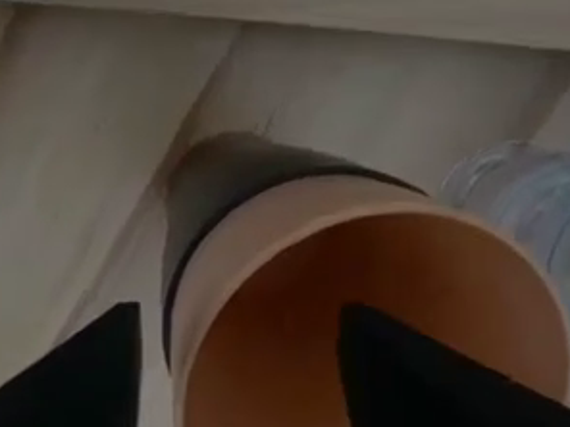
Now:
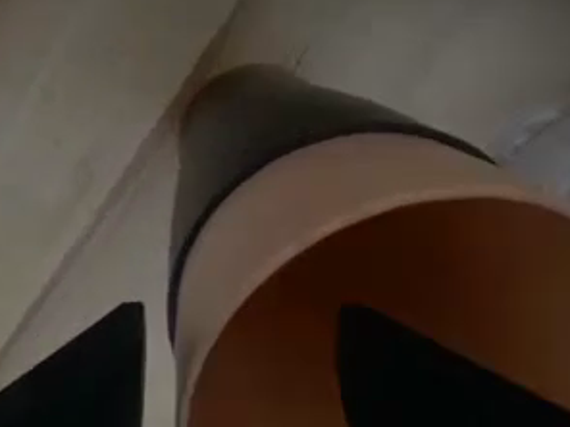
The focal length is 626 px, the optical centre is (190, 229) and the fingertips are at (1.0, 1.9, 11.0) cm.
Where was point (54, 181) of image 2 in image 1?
[58, 249]
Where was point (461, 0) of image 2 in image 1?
[403, 65]
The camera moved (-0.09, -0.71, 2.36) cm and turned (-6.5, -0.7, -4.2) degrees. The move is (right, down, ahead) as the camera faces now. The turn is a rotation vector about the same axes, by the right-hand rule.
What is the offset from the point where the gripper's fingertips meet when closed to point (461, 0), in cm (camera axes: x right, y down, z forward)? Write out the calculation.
In image 1: (403, 65)
Lens distortion: small
Without the rotation = (403, 65) rotated by (6.5, 0.7, 4.2) degrees = (434, 3)
Disparity in x = 434 − 461 = -27 px
Pixels from centre = 434 − 190 = 244 px
Depth = (focal length × move right − pixels from centre × move ahead) ÷ disparity = (626 × (-0.09) − 244 × 2.36) ÷ (-27) = (-56.34 − 575.84) ÷ (-27) = -632.18 ÷ (-27) = 23.4 cm
Right of the camera = (x − centre x) × depth ÷ focal length = (461 − 190) × 23.4 ÷ 626 = 10.1 cm
Down from the camera = (y − centre y) × depth ÷ focal length = (0 − 229) × 23.4 ÷ 626 = -8.6 cm
Offset = (right, down, depth) − fingertips = (10.1, -8.6, 23.4) − (1.0, 1.9, 11.0) = (9.1, -10.5, 12.4) cm
Would the fingertips close on that exact spot? no
